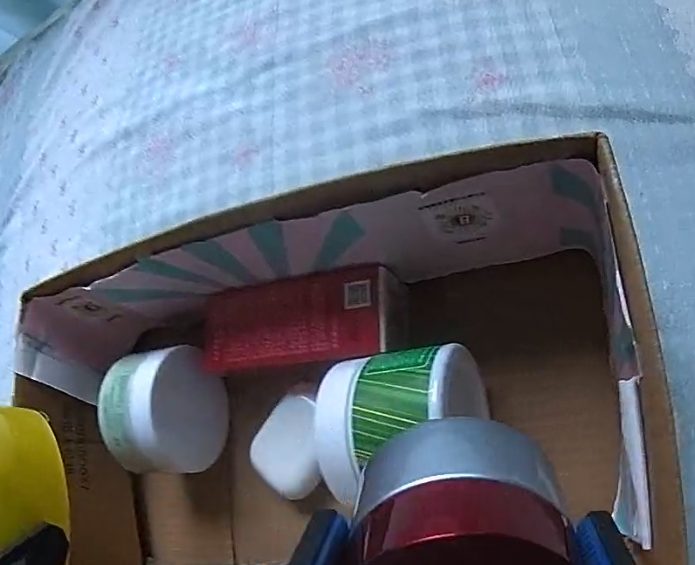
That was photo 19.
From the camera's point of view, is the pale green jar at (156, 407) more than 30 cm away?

no

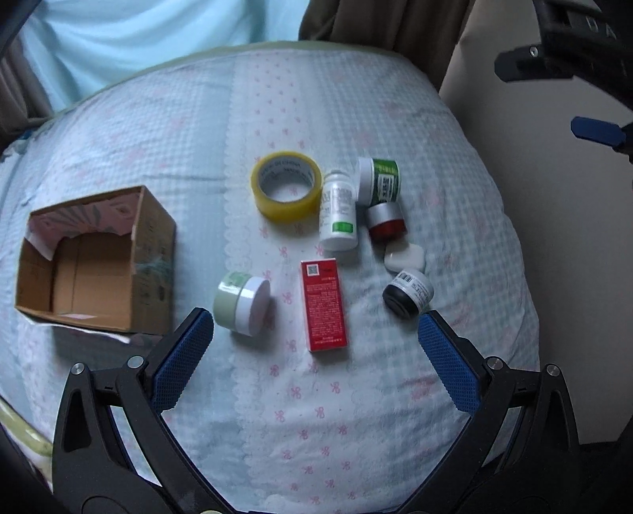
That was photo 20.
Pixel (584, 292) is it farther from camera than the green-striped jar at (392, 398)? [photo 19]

yes

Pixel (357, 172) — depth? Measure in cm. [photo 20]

approx. 30.8 cm

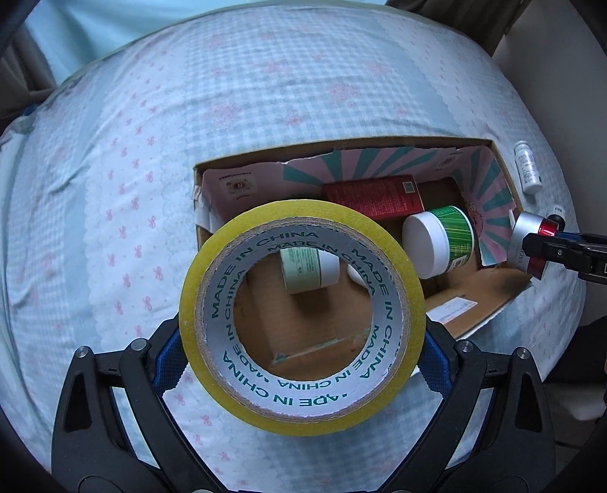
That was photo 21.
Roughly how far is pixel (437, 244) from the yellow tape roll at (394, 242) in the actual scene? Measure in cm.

approx. 13.0 cm

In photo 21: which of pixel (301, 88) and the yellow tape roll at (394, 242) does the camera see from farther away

pixel (301, 88)

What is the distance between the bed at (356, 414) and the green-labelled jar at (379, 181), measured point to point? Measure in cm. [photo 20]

approx. 28.8 cm

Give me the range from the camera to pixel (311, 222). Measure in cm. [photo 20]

approx. 32.8 cm

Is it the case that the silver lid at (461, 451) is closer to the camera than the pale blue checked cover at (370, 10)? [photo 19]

yes

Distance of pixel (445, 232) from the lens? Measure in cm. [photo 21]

approx. 18.6 cm

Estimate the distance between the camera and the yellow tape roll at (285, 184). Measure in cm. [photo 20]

approx. 34.4 cm

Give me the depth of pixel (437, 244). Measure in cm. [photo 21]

approx. 18.4 cm

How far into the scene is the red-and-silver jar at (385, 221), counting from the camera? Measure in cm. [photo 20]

approx. 29.0 cm

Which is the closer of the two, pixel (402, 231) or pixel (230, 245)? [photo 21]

pixel (230, 245)

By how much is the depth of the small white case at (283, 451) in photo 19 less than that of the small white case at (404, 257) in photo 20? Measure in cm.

4.4 cm

